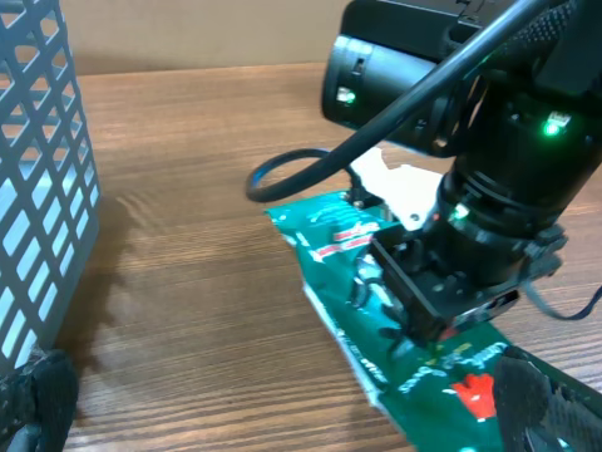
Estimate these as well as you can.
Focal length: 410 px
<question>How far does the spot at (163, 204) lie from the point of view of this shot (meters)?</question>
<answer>0.405 m</answer>
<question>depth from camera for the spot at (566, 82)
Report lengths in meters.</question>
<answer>0.139 m</answer>
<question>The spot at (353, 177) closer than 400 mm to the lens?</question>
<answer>yes</answer>
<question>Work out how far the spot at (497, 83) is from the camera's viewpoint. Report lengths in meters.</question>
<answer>0.166 m</answer>
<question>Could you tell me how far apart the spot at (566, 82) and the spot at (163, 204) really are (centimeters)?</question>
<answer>35.2 cm</answer>
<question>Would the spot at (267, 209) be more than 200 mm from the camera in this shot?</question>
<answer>yes</answer>
